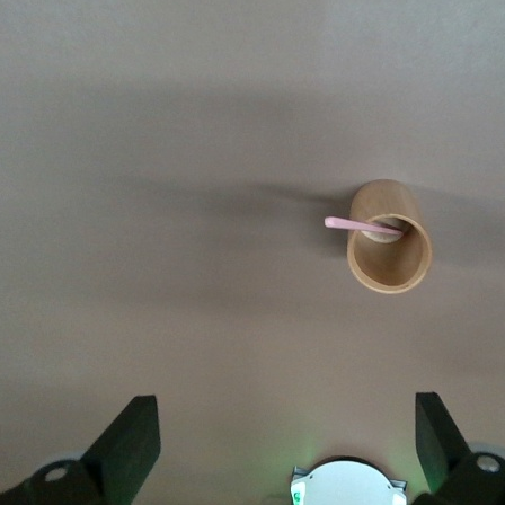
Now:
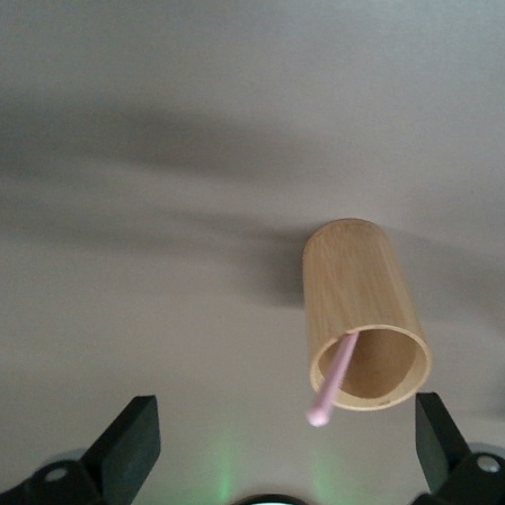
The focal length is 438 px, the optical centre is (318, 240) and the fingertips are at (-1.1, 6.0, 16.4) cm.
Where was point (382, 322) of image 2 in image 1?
[391, 214]
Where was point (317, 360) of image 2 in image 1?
[351, 251]
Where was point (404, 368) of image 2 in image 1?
[417, 263]
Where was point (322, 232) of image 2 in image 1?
[362, 189]
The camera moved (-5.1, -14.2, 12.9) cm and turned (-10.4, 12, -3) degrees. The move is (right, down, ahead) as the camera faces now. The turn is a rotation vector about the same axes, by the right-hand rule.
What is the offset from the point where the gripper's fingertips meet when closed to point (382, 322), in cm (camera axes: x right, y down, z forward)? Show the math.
Match in image 1: (391, 214)
Lens distortion: small
Corrected for the turn = (391, 214) rotated by (10.4, -12, 3) degrees = (302, 135)
Shift in y = 135 − 322 = -187 px
Pixels from centre = 135 − 240 = -105 px
Depth = (focal length × move down − pixels from centre × move ahead) ÷ shift = (438 × (-14.2) − (-105) × 12.9) ÷ (-187) = (-6219.6 − (-1354.5)) ÷ (-187) = -4865.1 ÷ (-187) = 26.0 cm
Right of the camera = (x − centre x) × depth ÷ focal length = (382 − 318) × 26.0 ÷ 438 = 3.8 cm
Down from the camera = (y − centre y) × depth ÷ focal length = (322 − 240) × 26.0 ÷ 438 = 4.9 cm
Offset = (right, down, depth) − fingertips = (3.8, 4.9, 26.0) − (-1.1, 6.0, 16.4) = (4.9, -1.1, 9.6) cm
Would closing now pinch that exact spot? no
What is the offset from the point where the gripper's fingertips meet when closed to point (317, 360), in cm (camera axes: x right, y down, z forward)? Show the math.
Match in image 1: (351, 251)
Lens distortion: small
Corrected for the turn = (351, 251) rotated by (10.4, -12, 3) degrees = (260, 170)
Shift in y = 170 − 360 = -190 px
Pixels from centre = 170 − 240 = -70 px
Depth = (focal length × move down − pixels from centre × move ahead) ÷ shift = (438 × (-14.2) − (-70) × 12.9) ÷ (-190) = (-6219.6 − (-903)) ÷ (-190) = -5316.6 ÷ (-190) = 28.0 cm
Right of the camera = (x − centre x) × depth ÷ focal length = (317 − 318) × 28.0 ÷ 438 = -0.1 cm
Down from the camera = (y − centre y) × depth ÷ focal length = (360 − 240) × 28.0 ÷ 438 = 7.7 cm
Offset = (right, down, depth) − fingertips = (-0.1, 7.7, 28.0) − (-1.1, 6.0, 16.4) = (1.0, 1.7, 11.6) cm
Would closing now pinch that exact spot? no
